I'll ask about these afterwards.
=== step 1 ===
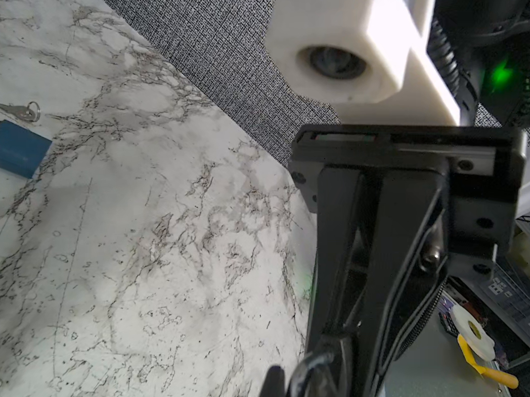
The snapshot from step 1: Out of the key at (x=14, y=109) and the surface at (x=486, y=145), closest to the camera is the surface at (x=486, y=145).
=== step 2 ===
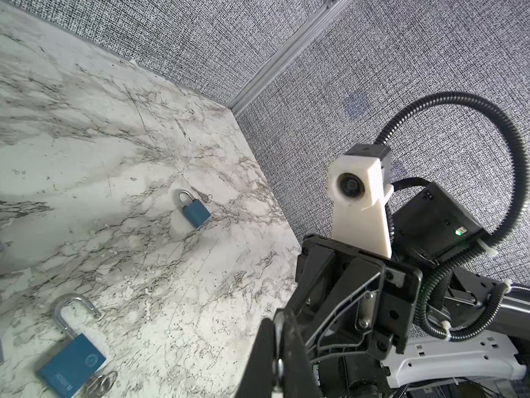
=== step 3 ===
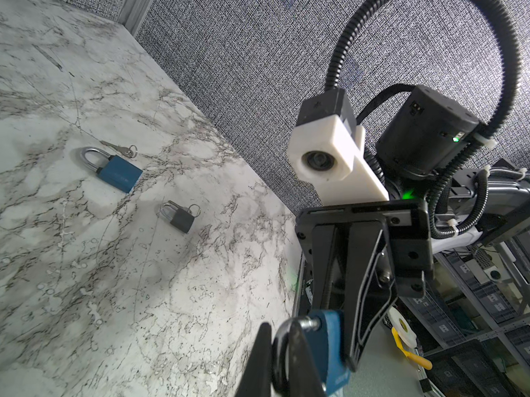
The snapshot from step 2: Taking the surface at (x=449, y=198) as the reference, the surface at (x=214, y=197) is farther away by 30.7 cm.
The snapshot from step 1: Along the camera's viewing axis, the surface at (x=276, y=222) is 53.1 cm out.
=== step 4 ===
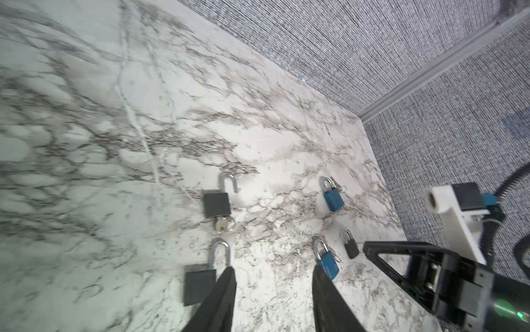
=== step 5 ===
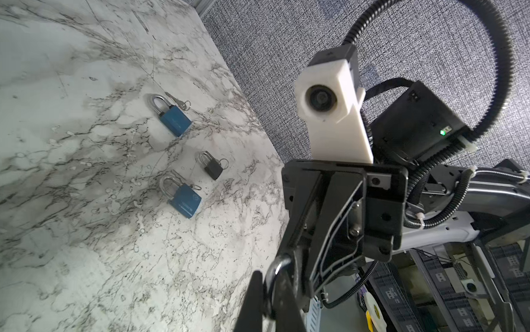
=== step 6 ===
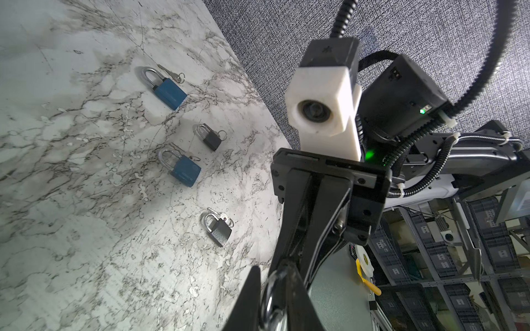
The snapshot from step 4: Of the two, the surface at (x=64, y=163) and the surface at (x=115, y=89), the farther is the surface at (x=115, y=89).
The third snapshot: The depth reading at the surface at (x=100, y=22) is 54.2 cm.
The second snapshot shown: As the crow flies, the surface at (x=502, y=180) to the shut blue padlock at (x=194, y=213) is 73.1 cm.
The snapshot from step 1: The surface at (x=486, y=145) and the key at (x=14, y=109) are 40.3 cm apart.
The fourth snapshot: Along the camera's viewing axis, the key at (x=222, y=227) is 23.7 cm out.
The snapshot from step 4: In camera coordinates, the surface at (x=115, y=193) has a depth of 18.8 cm.
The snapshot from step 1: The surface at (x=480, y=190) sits 13.1 cm from the camera.
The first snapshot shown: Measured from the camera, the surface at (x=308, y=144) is 15.9 cm away.
